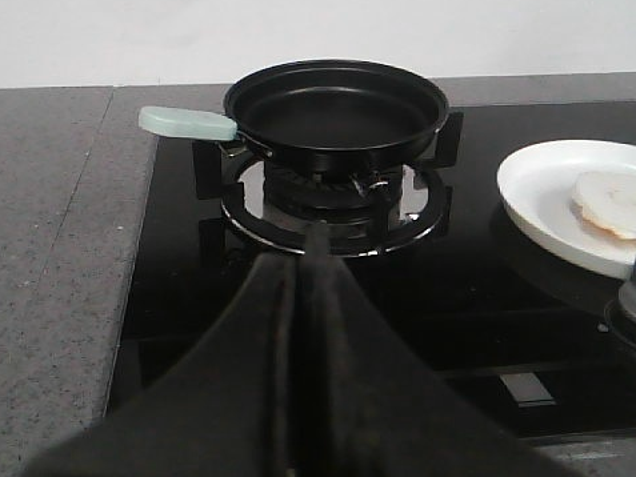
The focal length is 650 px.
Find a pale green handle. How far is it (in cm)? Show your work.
Position in the image: (164, 121)
Endpoints: (138, 119), (237, 128)
Span in pixels = sqrt((237 - 138)^2 + (128 - 119)^2) = 99 px
Physical span: about 6.4 cm
Depth = focal length * physical span / span in pixels = 650 * 6.4 / 99 = 42.0 cm
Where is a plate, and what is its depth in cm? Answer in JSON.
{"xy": [538, 175], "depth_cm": 54.1}
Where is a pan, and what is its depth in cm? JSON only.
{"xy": [315, 116], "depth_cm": 53.2}
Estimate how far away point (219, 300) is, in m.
0.415
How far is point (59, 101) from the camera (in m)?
0.705
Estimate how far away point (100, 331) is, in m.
0.394
